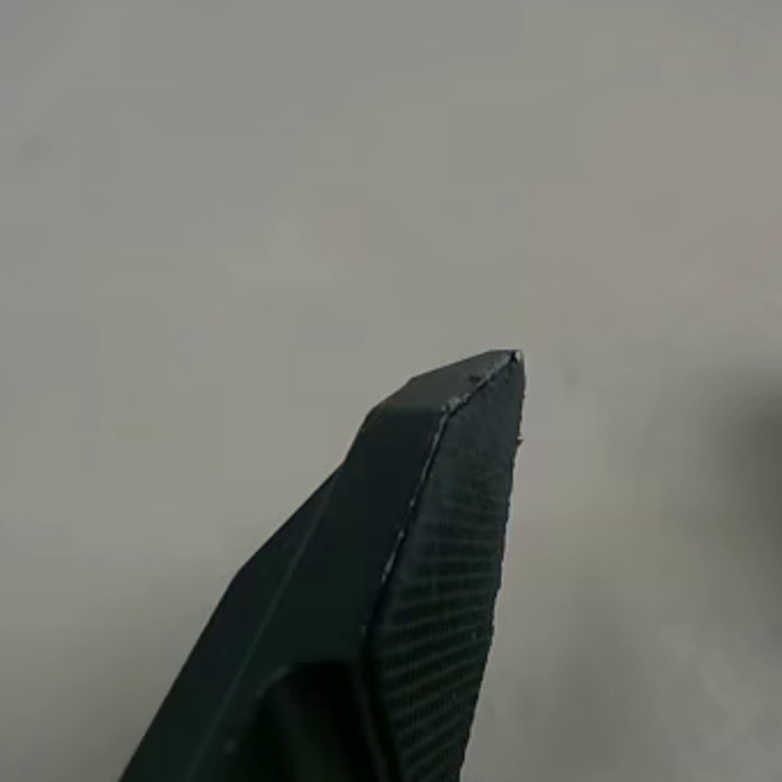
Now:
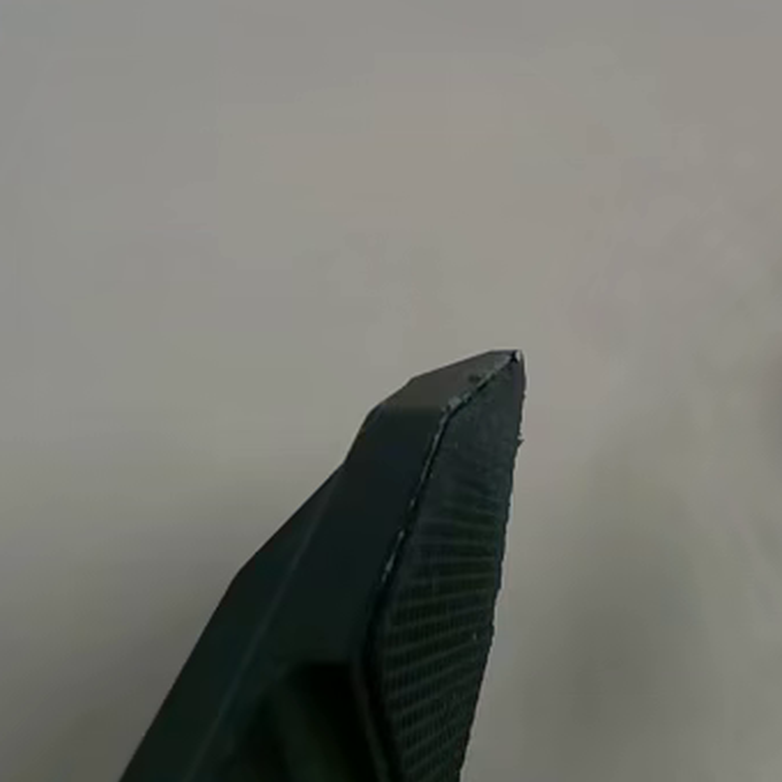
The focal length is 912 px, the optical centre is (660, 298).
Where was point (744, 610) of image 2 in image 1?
[689, 706]
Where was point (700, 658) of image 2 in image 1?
[645, 758]
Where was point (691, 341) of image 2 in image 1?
[638, 428]
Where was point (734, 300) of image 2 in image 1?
[682, 385]
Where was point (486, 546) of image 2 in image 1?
on the gripper
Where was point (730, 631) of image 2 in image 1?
[675, 728]
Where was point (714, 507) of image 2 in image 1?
[660, 599]
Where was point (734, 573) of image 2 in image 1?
[680, 667]
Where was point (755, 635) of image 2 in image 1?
[700, 732]
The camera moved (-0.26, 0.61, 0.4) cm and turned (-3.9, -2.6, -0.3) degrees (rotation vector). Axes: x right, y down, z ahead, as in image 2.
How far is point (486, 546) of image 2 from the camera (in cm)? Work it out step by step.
Match in image 1: it moves with the camera, so can't triangulate
Depth by eye ≈ 8.5 cm
